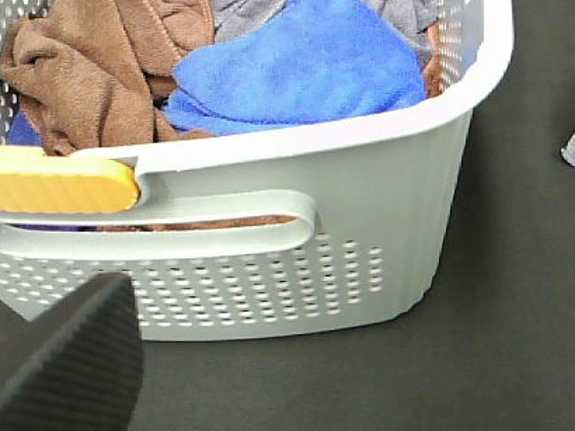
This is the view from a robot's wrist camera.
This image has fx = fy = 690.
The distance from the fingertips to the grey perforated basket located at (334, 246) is 6.1 in.
